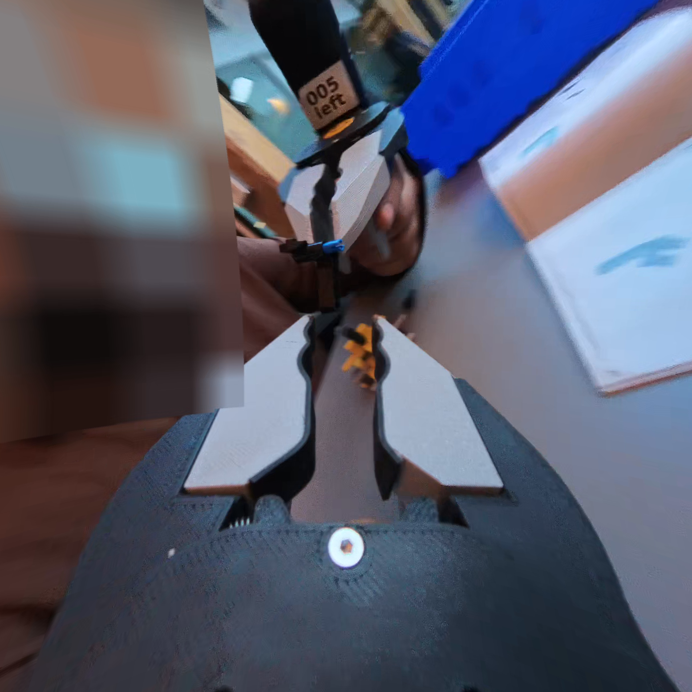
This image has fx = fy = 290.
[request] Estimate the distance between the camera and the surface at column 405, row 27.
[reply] It's roughly 389.7 cm from the lens.
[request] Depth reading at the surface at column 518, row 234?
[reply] Looks like 21.3 cm.
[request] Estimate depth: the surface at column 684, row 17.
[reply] That's 14.1 cm.
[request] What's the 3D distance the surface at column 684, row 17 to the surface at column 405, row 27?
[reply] About 560.7 cm apart.
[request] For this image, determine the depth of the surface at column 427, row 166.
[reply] About 37.7 cm from the camera.
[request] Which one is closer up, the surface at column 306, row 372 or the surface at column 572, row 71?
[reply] The nearer one is the surface at column 306, row 372.
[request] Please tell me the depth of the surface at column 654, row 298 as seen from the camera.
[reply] The surface at column 654, row 298 sits about 11.9 cm away.
